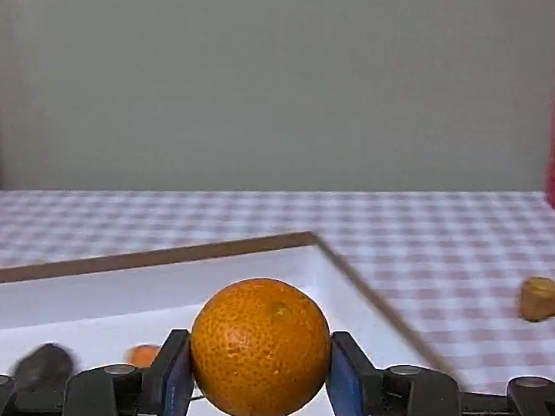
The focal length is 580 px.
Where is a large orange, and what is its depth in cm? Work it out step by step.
Position in the image: (260, 349)
Edges: (189, 350), (330, 350)
Apparent span = 330 - 189 = 141 px
Actual span ≈ 3.4 cm
Distance = focal length × actual span / apparent span = 580 × 3.4 / 141 = 14.0 cm
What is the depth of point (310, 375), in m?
0.131
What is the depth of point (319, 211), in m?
0.577
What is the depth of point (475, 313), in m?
0.380
